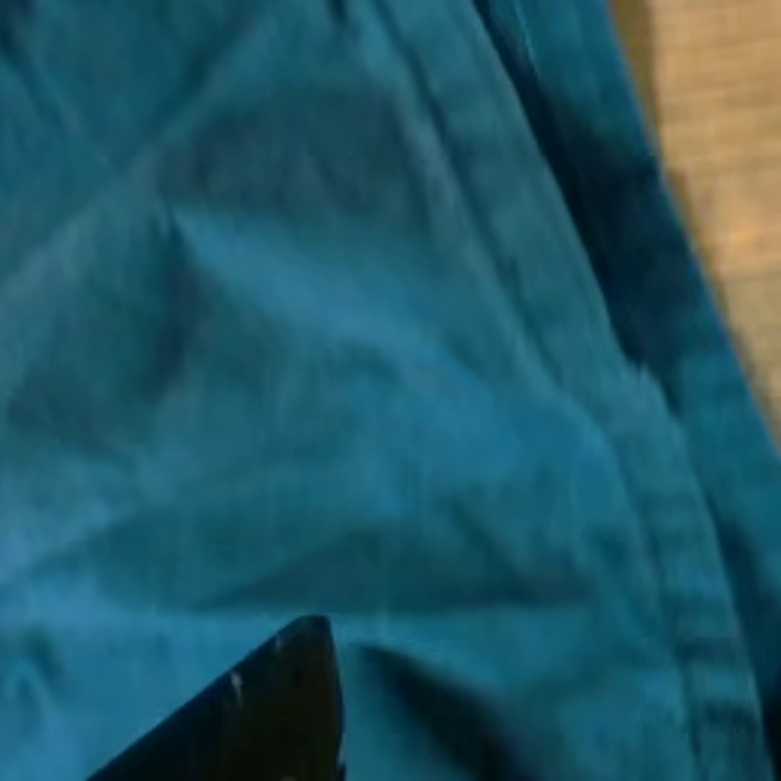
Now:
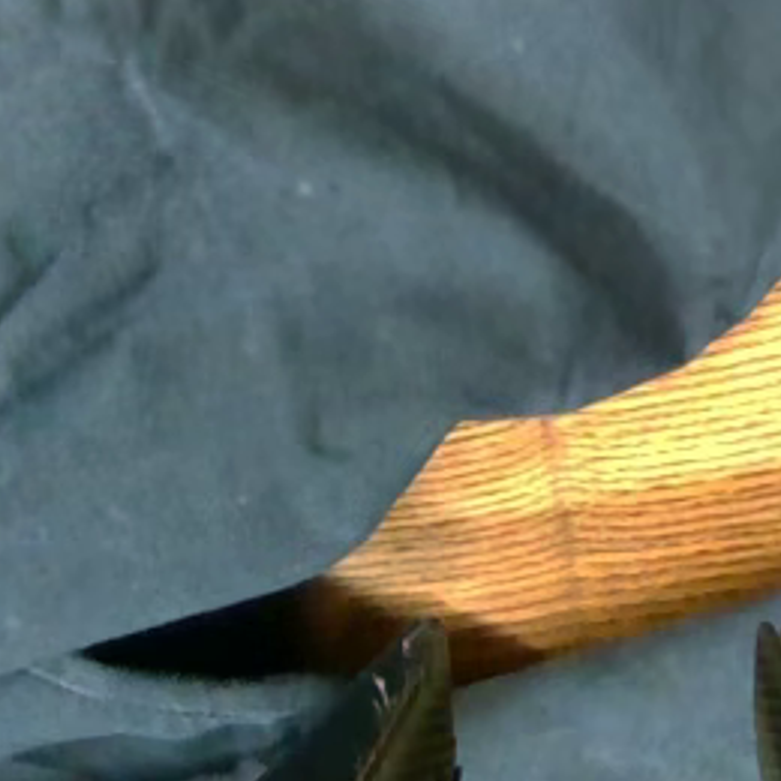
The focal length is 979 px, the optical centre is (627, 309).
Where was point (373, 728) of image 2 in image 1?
on the gripper
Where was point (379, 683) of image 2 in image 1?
on the gripper
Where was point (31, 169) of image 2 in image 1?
out of view
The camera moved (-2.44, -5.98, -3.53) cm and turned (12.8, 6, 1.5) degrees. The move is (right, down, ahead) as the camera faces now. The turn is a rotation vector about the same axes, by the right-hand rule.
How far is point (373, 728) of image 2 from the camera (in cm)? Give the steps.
In image 1: it moves with the camera, so can't triangulate
Depth by eye ≈ 6.9 cm
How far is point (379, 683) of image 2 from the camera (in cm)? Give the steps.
In image 1: it moves with the camera, so can't triangulate
Depth by eye ≈ 7.7 cm
